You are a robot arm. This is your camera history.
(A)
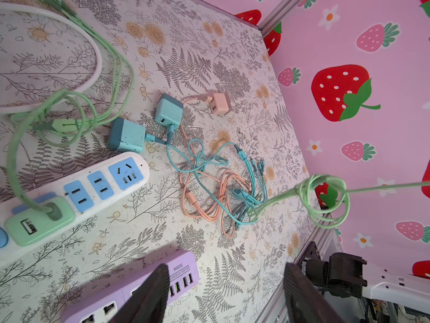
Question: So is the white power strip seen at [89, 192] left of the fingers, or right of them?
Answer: Left

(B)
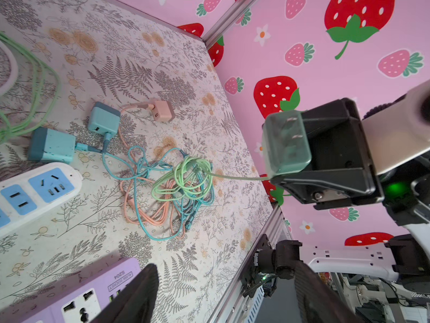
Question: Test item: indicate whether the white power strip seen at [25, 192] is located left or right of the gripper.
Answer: Left

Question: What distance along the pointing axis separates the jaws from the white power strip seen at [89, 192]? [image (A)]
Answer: 0.119 m

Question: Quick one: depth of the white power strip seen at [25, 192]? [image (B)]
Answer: 0.214 m

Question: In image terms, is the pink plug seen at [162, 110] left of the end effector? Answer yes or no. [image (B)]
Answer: Yes

